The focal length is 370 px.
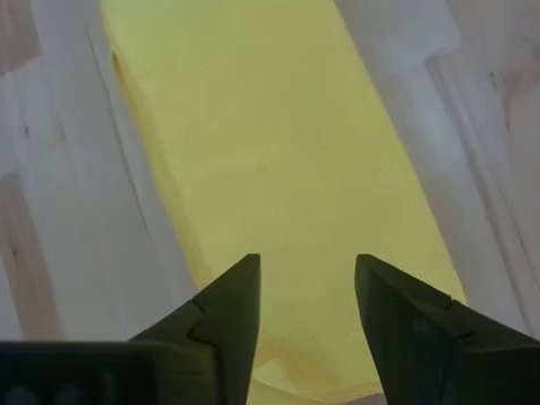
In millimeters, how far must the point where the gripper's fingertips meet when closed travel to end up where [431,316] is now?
47

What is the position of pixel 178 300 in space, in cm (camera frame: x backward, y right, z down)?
(-24.2, -6.1, 6.5)

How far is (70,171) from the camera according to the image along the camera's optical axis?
267mm

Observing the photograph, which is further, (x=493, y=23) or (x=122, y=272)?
(x=122, y=272)

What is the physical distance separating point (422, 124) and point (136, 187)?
18.5 centimetres

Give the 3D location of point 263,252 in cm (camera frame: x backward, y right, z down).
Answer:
(-22.2, -0.4, 3.0)

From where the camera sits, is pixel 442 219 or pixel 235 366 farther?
pixel 442 219

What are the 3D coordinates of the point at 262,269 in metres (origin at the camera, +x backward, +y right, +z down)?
(-0.222, -0.004, 0.041)

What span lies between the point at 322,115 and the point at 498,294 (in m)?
0.136

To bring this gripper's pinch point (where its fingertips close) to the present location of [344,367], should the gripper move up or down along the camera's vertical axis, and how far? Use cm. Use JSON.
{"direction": "down", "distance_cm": 7.5}

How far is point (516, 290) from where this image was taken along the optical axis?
7.36 inches

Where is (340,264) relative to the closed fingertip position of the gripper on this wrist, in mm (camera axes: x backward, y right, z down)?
(-100, 29, 16)

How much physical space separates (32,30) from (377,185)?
0.917 feet

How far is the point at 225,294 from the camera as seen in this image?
0.077 m

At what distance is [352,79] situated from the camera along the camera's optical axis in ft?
0.691

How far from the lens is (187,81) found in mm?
239

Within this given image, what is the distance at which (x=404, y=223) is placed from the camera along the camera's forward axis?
0.201 m

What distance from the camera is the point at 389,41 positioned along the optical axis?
0.205 m

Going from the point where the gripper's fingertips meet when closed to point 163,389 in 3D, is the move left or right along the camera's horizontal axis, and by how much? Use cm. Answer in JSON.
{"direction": "left", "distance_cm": 2.2}

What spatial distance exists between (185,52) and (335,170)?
0.126 metres

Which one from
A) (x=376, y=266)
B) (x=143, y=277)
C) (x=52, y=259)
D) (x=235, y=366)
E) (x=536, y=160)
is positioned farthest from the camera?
(x=52, y=259)

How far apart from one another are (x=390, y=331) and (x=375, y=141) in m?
0.145

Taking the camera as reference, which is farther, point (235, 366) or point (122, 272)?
point (122, 272)

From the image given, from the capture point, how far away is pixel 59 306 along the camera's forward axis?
26.9 centimetres

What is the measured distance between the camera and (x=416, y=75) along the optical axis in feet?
0.661

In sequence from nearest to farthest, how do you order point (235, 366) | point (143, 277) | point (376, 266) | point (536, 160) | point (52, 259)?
1. point (235, 366)
2. point (376, 266)
3. point (536, 160)
4. point (143, 277)
5. point (52, 259)

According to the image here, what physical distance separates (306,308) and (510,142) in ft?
0.467
